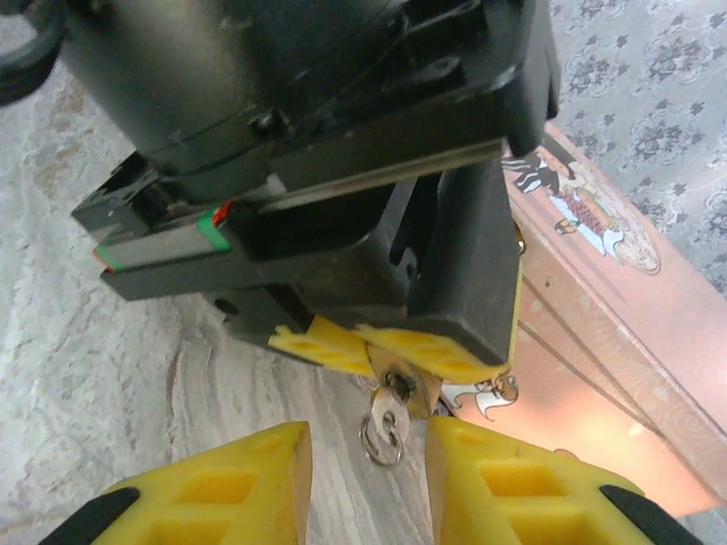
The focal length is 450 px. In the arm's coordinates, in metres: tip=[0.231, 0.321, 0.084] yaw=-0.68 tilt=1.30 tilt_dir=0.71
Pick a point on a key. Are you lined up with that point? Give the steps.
Key: pixel (389, 414)
Spot straight below the gripper: (254, 529)
Error right in the image: about 0.016 m
Error up in the image: about 0.017 m
Image right, in the arm's axes = (cos(yaw), sin(yaw)) = (cos(-0.68), sin(-0.68)) = (0.778, -0.629)
Image up, in the arm's axes = (-sin(yaw), cos(yaw)) = (0.629, 0.778)
Move = error right * image right + error up * image up = 0.016 * (0.778, -0.629) + 0.017 * (0.629, 0.778) = (0.023, 0.003) m
Goal = tip + move = (0.231, 0.321) + (0.023, 0.003) = (0.254, 0.324) m
Length of the move = sqrt(0.023^2 + 0.003^2) = 0.023 m
Lined up (within 0.02 m)? 0.023 >= 0.02, so no
